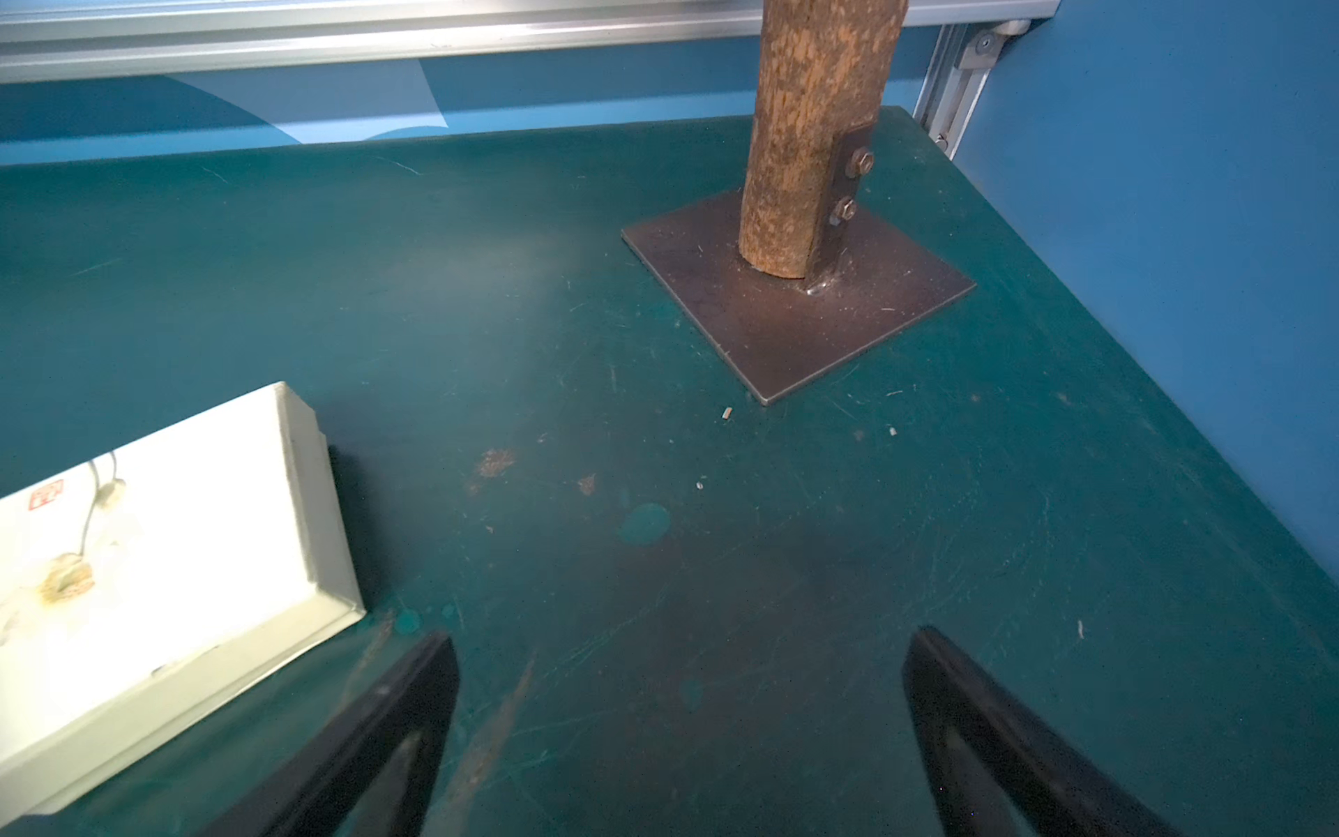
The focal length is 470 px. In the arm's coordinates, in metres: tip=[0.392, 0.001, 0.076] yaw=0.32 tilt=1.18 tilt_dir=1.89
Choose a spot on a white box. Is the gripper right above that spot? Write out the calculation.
White box: pixel (178, 568)
Where the gripper would land: (686, 731)
Gap right in the picture ~ -0.147 m
Gap up in the picture ~ 0.030 m
Picture right, in the arm's axes = (cos(yaw), sin(yaw)) = (cos(0.32), sin(0.32)) = (0.949, 0.315)
Picture up, in the arm's axes = (-sin(yaw), cos(yaw)) = (-0.315, 0.949)
Move = gap right * picture right + gap up * picture up = -0.147 * (0.949, 0.315) + 0.030 * (-0.315, 0.949) = (-0.149, -0.018) m
Target = tip + move = (0.392, 0.001) + (-0.149, -0.018) = (0.243, -0.017) m
Distance to move = sqrt((-0.149)**2 + (-0.018)**2) = 0.150 m
Lined up (within 0.02 m)? 0.150 >= 0.02, so no
